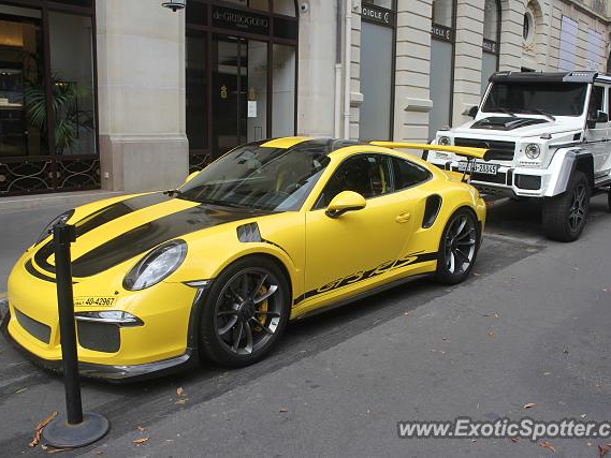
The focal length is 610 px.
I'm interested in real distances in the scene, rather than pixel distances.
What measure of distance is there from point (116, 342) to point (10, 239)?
4.45m

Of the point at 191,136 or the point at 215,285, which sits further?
the point at 191,136

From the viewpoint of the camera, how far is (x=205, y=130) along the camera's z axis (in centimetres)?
1175

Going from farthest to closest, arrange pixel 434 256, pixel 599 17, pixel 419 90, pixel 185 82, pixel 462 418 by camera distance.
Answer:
pixel 599 17, pixel 419 90, pixel 185 82, pixel 434 256, pixel 462 418

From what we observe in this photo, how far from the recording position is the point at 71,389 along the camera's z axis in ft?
10.5

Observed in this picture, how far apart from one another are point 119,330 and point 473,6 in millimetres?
17839

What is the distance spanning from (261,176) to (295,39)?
921 centimetres

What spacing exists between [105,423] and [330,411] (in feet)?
4.02

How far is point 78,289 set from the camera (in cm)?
359

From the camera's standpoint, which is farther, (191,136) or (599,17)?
(599,17)

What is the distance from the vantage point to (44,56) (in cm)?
954

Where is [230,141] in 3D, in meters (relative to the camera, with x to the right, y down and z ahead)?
(-1.52, -1.78, 12.33)

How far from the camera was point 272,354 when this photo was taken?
4.29 metres

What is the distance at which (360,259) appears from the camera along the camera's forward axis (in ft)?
15.9

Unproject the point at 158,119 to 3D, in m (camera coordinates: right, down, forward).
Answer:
(-2.48, -1.85, 10.32)

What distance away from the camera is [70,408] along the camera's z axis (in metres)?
3.21

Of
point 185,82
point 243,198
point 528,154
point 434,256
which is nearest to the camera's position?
point 243,198

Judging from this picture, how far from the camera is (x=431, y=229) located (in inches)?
221

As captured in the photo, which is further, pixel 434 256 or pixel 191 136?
pixel 191 136

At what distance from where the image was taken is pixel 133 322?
346cm

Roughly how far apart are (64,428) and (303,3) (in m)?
11.6

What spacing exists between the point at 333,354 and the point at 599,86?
295 inches

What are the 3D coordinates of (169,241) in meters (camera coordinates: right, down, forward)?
(-0.86, 0.08, 3.86)
